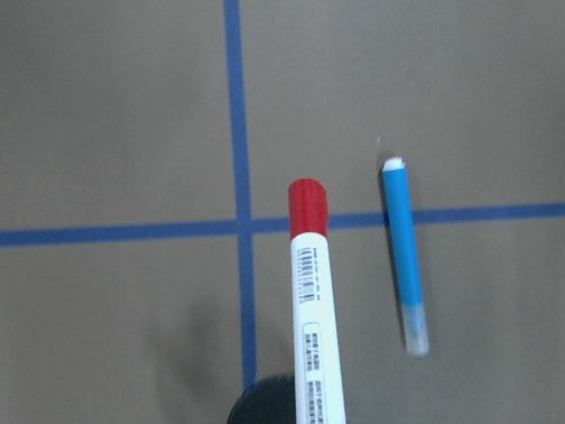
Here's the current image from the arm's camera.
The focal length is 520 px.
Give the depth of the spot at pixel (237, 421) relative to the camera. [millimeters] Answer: 336 mm
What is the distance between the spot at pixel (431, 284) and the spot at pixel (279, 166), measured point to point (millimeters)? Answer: 136 mm
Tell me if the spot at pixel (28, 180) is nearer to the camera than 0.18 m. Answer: nope
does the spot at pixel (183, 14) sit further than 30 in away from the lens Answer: nope
